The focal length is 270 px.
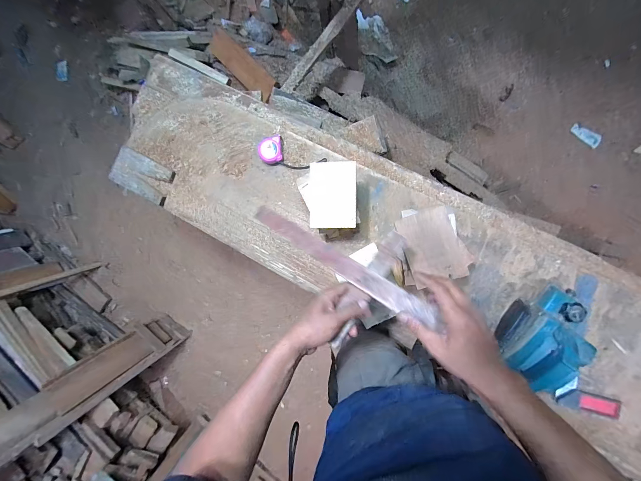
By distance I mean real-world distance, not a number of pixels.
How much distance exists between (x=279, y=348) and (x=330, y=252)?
0.576 ft

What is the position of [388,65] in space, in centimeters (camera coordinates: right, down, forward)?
(38.1, -98.4, 154.7)

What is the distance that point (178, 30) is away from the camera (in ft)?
4.428

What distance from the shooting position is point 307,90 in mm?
1161

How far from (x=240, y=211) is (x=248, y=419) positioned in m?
0.567

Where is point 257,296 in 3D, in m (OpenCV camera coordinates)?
(-0.329, 0.289, 1.426)

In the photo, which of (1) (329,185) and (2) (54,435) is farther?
(2) (54,435)

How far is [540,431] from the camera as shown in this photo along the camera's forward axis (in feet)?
0.974

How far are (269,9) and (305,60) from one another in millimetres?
925

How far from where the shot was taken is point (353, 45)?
3.862ft

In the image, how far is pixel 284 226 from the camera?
0.543m

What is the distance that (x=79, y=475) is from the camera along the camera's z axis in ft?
3.472

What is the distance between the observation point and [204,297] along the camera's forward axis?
1506 millimetres

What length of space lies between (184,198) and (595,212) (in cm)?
189.5

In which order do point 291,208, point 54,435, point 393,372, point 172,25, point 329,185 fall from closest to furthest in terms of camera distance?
point 393,372 < point 329,185 < point 291,208 < point 54,435 < point 172,25

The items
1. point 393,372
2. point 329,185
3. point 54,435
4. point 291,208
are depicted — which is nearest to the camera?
point 393,372

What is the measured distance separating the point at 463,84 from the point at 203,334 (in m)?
1.948

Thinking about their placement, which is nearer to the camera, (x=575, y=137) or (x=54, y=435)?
(x=54, y=435)

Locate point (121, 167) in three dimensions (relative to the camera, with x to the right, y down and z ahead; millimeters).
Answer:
(-625, -230, 863)

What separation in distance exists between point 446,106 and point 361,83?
58.9 cm

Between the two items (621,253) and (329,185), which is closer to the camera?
(329,185)

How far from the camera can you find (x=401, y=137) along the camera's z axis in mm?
1127

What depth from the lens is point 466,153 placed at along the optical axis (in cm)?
151.1
